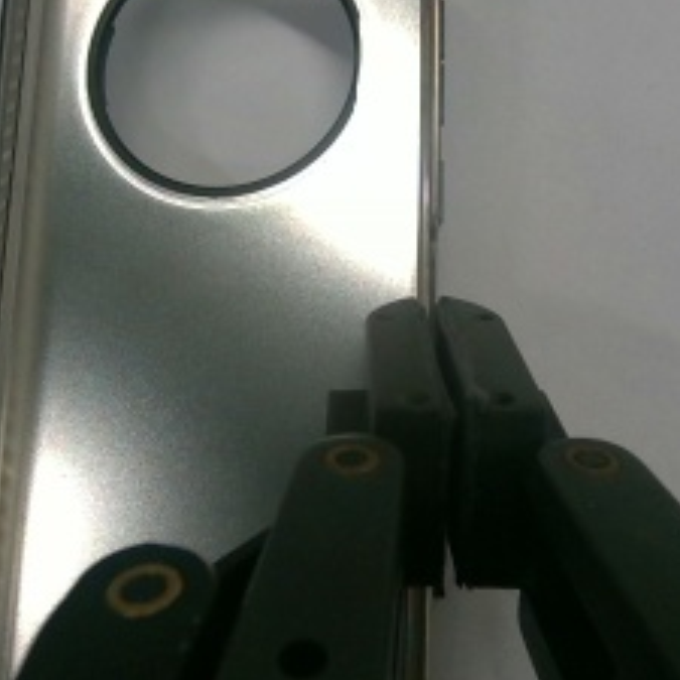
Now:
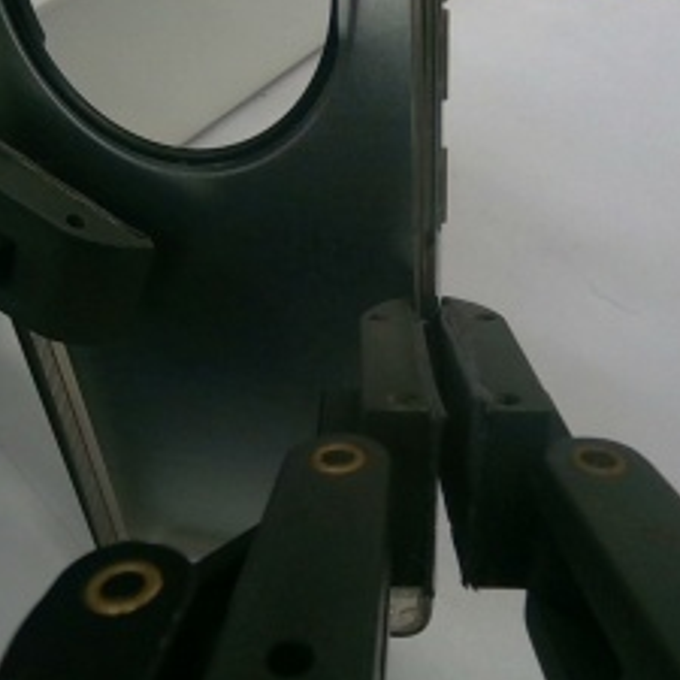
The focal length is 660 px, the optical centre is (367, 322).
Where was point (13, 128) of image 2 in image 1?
moved
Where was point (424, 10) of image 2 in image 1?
moved
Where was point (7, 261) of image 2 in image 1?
moved
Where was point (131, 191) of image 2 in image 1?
moved
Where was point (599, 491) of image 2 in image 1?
on the gripper
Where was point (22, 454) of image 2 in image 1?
out of view
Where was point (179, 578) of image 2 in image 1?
on the gripper
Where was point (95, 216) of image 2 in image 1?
moved
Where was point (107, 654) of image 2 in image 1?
on the gripper
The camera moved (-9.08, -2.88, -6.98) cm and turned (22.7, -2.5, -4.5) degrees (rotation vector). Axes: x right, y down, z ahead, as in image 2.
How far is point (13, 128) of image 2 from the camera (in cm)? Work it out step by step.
Same point in image 1: it moved, so can't triangulate
Estimated depth ≈ 10.2 cm
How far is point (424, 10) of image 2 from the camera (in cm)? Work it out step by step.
Same point in image 1: it moved, so can't triangulate
Estimated depth ≈ 8.7 cm
